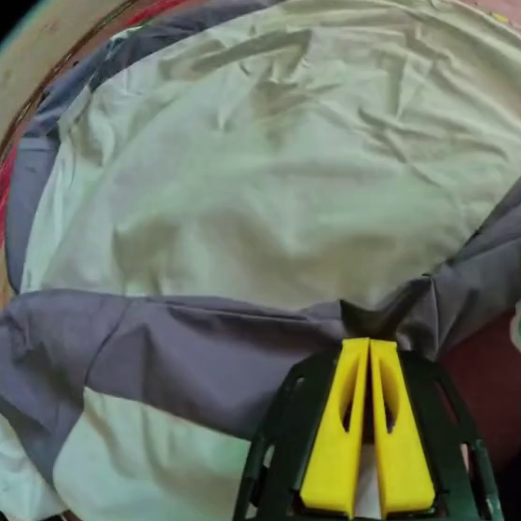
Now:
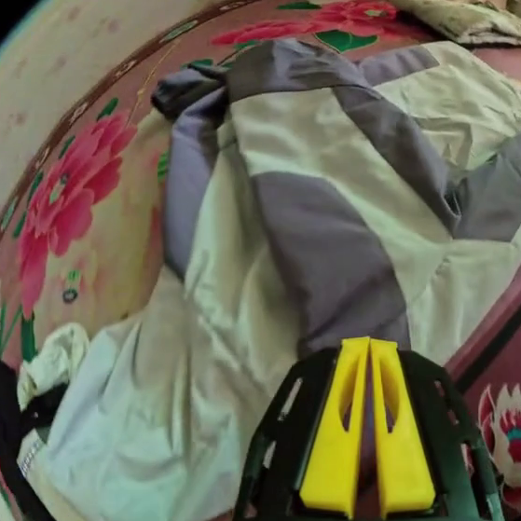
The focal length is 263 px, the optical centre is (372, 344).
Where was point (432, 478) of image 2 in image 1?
on the gripper
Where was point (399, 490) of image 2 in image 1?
on the gripper
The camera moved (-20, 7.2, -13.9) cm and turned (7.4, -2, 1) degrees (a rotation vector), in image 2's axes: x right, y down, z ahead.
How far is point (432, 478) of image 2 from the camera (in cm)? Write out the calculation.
Same point in image 1: it moves with the camera, so can't triangulate
Depth ~ 6.7 cm
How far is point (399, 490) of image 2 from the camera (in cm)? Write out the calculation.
Same point in image 1: it moves with the camera, so can't triangulate
Depth ~ 6.3 cm
